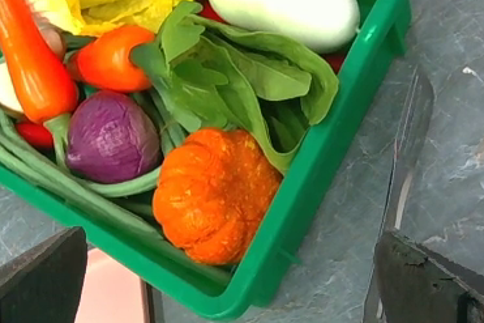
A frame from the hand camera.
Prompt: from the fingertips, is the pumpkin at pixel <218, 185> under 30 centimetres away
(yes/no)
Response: Yes.

